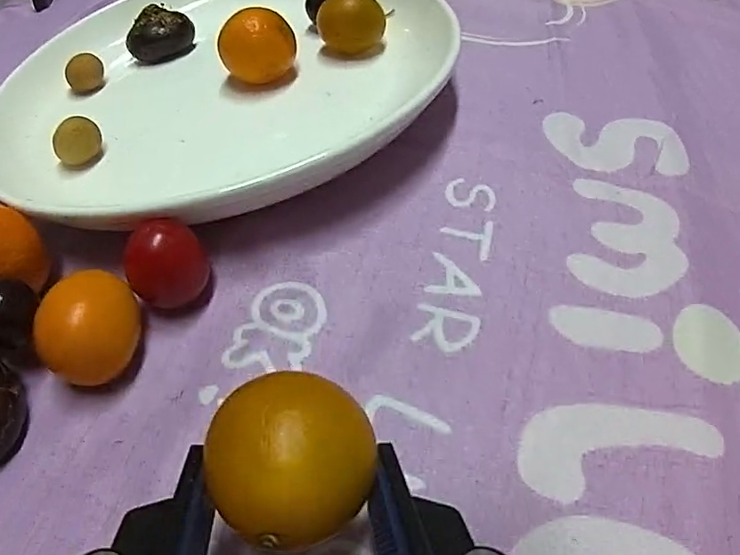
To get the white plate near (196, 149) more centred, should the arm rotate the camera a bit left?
yes
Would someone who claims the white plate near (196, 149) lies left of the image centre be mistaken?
no
